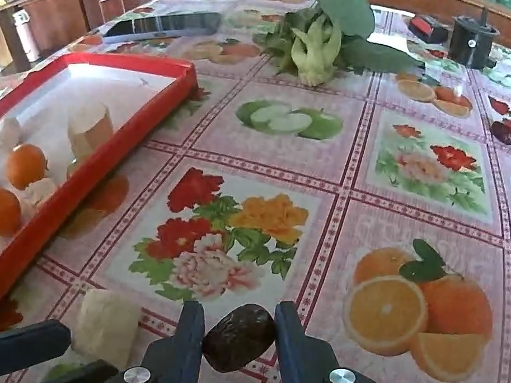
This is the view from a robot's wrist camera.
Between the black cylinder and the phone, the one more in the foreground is the black cylinder.
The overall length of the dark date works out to 2.7 centimetres.
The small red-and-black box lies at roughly 37.0 centimetres from the camera.
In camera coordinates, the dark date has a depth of 10.7 centimetres.
